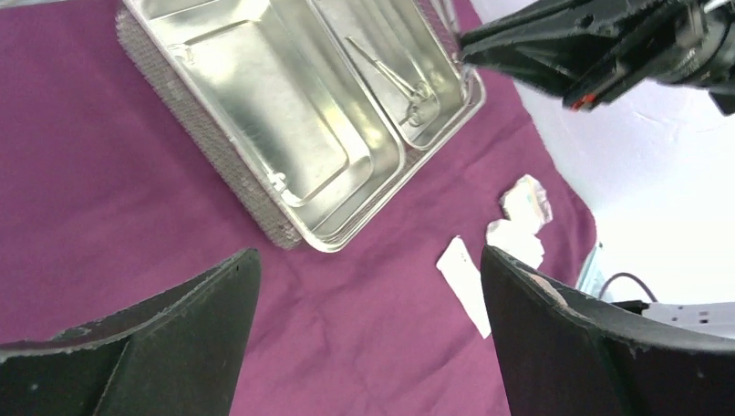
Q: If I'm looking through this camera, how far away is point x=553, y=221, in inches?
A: The camera is 27.2 inches from point x=553, y=221.
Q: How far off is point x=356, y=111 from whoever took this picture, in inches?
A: 16.7 inches, roughly.
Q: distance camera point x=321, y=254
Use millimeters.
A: Somewhere near 386 millimeters.
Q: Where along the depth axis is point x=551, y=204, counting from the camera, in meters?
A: Around 0.698 meters.
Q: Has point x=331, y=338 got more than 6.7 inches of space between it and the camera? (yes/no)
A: yes
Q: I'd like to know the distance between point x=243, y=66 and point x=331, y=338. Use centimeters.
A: The distance is about 26.8 centimeters.
